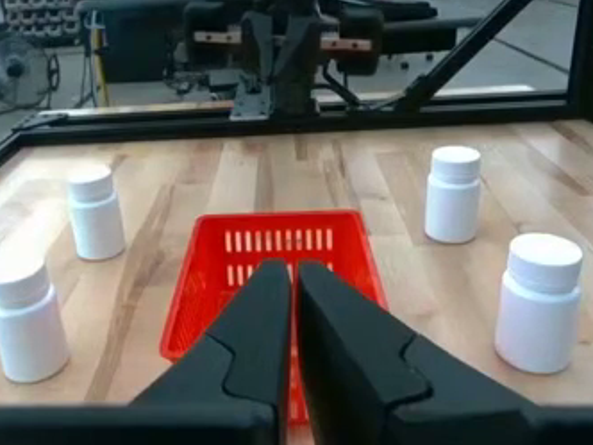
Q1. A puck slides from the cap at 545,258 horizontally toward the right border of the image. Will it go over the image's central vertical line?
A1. no

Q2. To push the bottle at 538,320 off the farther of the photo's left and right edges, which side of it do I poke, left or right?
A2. right

